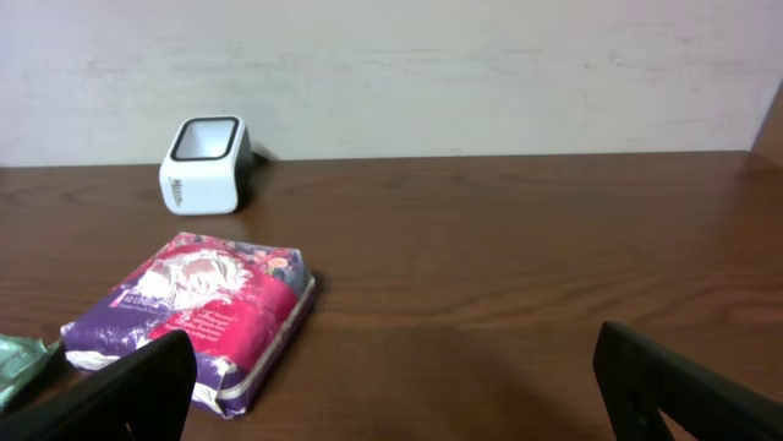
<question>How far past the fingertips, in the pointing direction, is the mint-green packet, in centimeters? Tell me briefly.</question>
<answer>12.5 cm or so.</answer>
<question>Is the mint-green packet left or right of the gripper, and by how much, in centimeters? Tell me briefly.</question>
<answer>Roughly 23.9 cm to the left for the mint-green packet.</answer>
